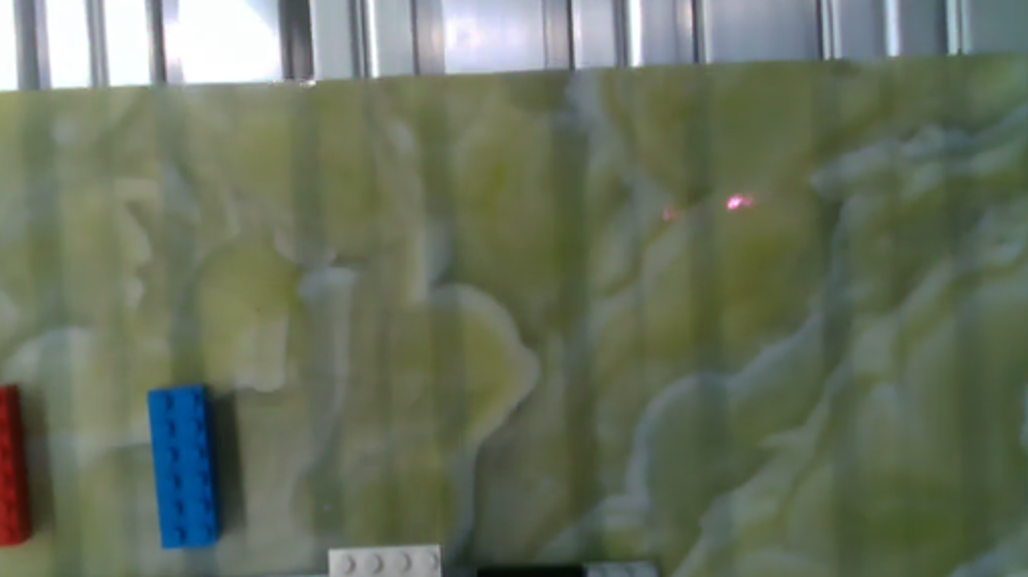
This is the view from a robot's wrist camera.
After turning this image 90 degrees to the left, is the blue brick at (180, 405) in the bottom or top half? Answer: Bottom
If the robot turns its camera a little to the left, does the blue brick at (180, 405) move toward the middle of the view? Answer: Yes
